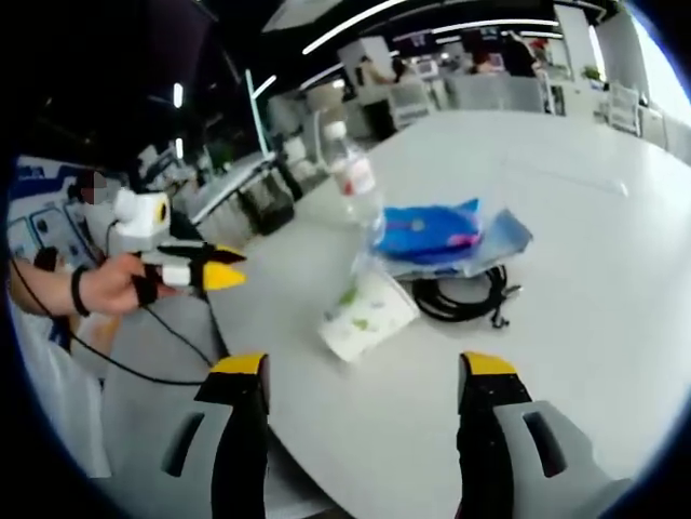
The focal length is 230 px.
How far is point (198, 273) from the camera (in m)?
0.202
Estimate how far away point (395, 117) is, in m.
2.357
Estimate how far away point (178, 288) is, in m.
0.194
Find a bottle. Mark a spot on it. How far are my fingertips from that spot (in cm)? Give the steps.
Where the fingertips would meet: pixel (375, 347), depth ≈ 12.8 cm
Bottle: pixel (349, 167), depth ≈ 31.1 cm
Ahead = object depth − fingertip depth = 31.1 − 12.8 = 18.3 cm
Right of the fingertips ≈ -2.2 cm
Down from the fingertips ≈ -17.9 cm
Straight-line distance = √(ahead² + right² + down²) = √(18.3² + (-2.2)² + (-17.9)²) = 25.7 cm
